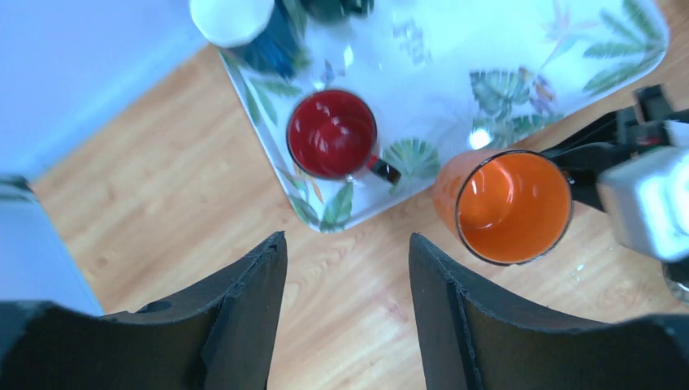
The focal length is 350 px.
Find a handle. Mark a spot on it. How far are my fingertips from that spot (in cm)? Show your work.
Where the fingertips would meet: pixel (347, 239), depth ≈ 14.9 cm
Handle: pixel (381, 168), depth ≈ 34.0 cm
Forward = object depth - fingertip depth = 34.0 - 14.9 = 19.1 cm
Right of the fingertips ≈ 3.1 cm
Down from the fingertips ≈ -4.6 cm
Straight-line distance = √(forward² + right² + down²) = √(19.1² + 3.1² + (-4.6)²) = 19.9 cm
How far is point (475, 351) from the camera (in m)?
0.069
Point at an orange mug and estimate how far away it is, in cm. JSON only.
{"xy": [503, 203], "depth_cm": 32.2}
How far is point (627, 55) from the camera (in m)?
0.383
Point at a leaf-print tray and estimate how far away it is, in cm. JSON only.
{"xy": [470, 71], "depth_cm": 40.2}
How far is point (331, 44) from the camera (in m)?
0.425
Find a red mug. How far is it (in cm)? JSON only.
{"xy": [331, 125], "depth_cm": 40.2}
